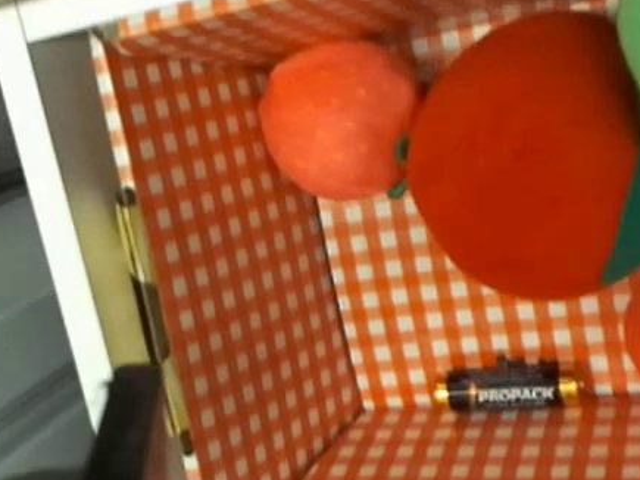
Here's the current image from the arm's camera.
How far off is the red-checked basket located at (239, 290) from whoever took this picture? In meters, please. Close to 0.358 m.
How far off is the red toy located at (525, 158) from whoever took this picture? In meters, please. Close to 0.297 m.
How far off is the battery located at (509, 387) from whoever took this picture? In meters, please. Close to 0.384 m.
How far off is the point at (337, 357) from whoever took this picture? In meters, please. Close to 0.402 m.
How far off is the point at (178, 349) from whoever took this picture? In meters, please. Close to 0.335 m.
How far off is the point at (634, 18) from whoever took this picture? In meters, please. Close to 0.268 m.
